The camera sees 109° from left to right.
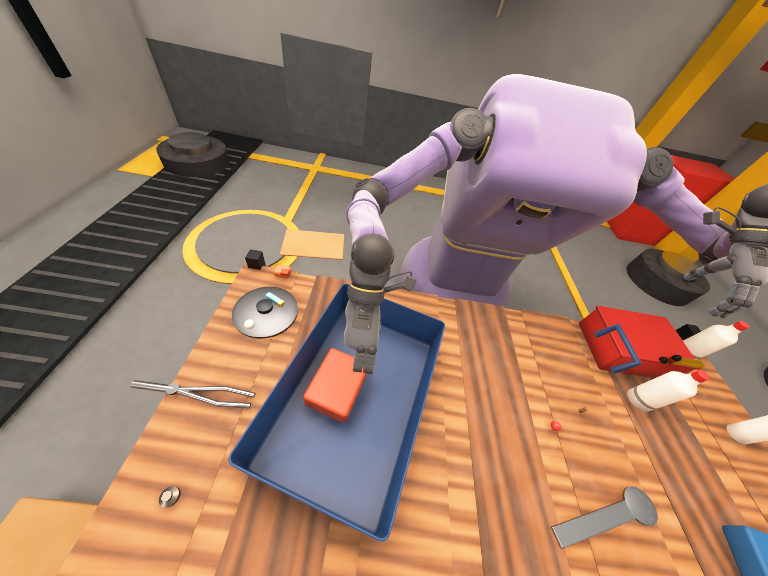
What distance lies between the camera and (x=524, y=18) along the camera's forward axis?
63.51 inches

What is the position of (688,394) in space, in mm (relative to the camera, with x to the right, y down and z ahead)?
(768, 269, 692)

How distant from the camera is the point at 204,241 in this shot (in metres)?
1.454

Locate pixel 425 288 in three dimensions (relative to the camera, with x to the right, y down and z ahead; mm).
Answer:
(191, 2, 1261)

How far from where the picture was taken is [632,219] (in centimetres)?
207.5

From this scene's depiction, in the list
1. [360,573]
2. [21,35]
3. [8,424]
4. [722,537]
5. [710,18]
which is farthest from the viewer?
[710,18]

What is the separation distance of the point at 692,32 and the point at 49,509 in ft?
11.308

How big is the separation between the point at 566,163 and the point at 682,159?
85.07 inches

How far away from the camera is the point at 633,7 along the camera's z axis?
5.065 feet

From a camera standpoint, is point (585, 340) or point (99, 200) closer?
point (585, 340)

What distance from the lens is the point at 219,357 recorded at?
705 millimetres

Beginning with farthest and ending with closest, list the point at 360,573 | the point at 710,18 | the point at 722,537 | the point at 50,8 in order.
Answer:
the point at 710,18
the point at 50,8
the point at 722,537
the point at 360,573

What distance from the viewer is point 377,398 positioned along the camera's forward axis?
0.696 m

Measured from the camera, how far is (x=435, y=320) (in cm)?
73.2

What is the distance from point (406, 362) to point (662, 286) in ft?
6.334

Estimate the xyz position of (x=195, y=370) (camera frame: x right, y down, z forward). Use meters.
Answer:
(-0.464, 0.203, 0.676)

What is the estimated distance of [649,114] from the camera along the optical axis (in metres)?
1.870

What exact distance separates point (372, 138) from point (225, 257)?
1480mm

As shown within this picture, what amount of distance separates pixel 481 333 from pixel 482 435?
1.000 feet

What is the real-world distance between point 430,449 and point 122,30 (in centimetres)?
279.2

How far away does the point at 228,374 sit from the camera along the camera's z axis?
2.236 ft

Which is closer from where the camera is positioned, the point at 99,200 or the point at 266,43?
the point at 99,200
